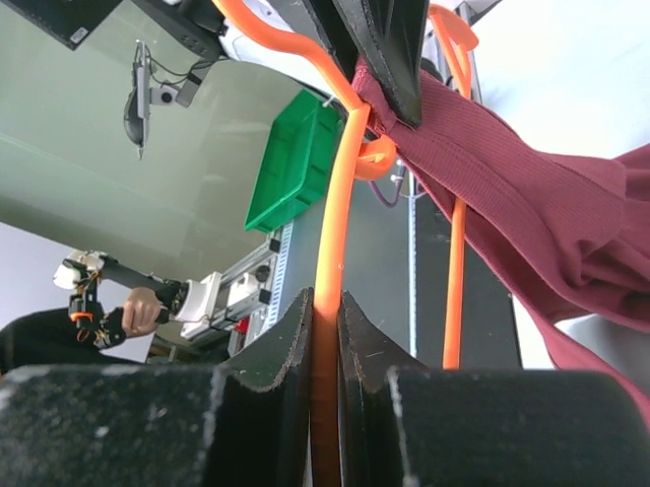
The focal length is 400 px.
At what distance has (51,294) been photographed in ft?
5.268

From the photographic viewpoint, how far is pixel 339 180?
136 millimetres

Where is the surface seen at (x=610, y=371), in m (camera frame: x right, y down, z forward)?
(0.200, 0.089, 0.279)

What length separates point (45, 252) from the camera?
1.644 metres

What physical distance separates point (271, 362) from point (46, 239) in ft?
6.504

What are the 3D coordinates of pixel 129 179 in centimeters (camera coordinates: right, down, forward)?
(-75.8, -25.5, 149.6)

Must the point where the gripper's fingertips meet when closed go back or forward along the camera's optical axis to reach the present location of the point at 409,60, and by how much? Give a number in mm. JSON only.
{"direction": "forward", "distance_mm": 33}

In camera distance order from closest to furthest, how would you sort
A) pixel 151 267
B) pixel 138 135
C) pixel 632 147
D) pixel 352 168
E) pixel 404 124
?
pixel 352 168 → pixel 404 124 → pixel 632 147 → pixel 138 135 → pixel 151 267

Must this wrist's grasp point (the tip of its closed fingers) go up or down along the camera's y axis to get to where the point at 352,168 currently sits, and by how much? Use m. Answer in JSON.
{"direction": "up", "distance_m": 0.044}

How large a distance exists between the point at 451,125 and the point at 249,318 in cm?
80.2

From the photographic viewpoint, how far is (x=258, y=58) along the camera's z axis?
1.578 feet

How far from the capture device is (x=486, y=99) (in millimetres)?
531

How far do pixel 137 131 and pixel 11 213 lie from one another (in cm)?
131.4

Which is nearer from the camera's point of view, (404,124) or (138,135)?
(404,124)

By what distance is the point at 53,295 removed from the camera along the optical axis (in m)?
1.609

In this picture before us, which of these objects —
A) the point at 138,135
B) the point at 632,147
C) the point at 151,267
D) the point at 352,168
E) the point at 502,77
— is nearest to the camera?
the point at 352,168

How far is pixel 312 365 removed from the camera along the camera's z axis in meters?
0.111

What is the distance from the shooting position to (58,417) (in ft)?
0.104

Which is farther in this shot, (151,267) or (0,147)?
(151,267)

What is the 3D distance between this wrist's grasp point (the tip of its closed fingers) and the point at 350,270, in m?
0.482

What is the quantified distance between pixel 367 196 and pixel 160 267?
1.459 meters

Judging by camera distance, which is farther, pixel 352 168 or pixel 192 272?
pixel 192 272

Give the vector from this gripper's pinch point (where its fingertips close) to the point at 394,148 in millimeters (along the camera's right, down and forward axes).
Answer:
(28, -57, 15)

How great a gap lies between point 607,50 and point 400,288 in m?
0.344

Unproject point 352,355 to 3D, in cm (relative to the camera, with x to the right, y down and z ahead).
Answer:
(0.5, 2.3, 8.3)

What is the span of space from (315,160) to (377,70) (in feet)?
2.125

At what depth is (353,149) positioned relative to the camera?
0.142 m
